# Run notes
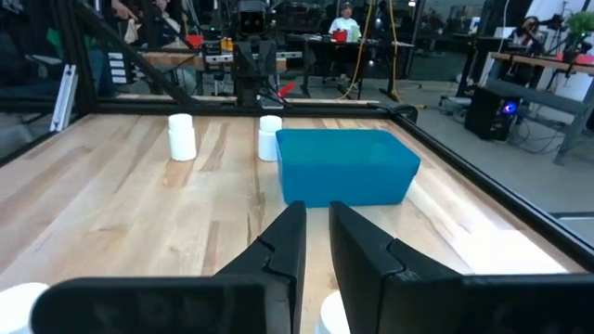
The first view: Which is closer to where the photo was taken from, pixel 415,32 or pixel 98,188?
pixel 98,188

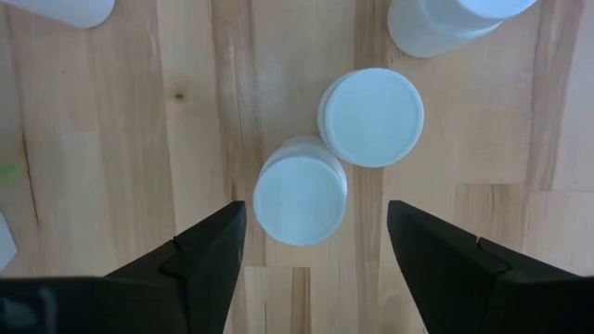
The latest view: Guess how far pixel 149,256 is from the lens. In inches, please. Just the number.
2.6

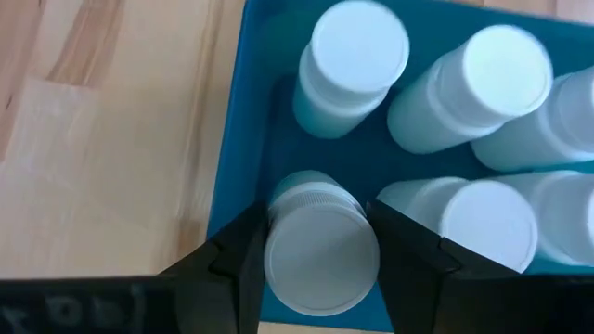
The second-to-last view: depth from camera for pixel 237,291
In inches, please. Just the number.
8.0

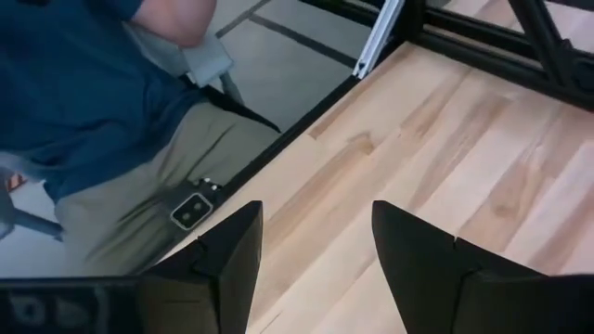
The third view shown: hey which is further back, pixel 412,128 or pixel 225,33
pixel 225,33

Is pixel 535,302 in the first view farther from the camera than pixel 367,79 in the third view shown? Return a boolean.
false

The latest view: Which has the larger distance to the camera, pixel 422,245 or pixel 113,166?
pixel 113,166

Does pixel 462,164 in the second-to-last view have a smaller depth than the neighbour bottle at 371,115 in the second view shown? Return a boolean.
false

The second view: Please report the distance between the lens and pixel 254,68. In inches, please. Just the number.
6.9

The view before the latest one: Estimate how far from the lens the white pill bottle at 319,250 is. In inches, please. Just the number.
3.5

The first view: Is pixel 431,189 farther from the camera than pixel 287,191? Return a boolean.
true

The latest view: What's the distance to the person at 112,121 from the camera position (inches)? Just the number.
26.0

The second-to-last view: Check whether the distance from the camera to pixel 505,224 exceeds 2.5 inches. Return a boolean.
true

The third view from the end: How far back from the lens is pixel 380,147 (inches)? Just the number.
4.2

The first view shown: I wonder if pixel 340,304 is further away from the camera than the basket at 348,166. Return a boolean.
false

